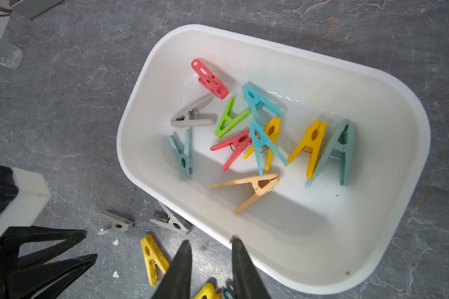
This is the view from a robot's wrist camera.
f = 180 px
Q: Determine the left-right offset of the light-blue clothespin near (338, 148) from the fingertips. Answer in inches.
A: About 5 in to the right, I think.
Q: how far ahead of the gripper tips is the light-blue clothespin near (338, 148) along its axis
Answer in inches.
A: 4 in forward.
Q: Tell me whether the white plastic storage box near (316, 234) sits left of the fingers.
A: nope
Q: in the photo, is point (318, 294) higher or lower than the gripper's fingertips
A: Point (318, 294) is lower in the photo.
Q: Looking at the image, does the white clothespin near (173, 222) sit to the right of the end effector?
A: nope
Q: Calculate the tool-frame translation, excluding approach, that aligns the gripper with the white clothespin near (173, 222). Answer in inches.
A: It's 2 in to the left and 3 in down.
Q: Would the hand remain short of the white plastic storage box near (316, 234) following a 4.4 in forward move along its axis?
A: nope
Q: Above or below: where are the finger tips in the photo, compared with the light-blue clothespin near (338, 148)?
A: The finger tips appear below the light-blue clothespin near (338, 148) in the photo.
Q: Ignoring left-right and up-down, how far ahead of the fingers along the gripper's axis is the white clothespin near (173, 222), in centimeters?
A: Close to 10 cm.
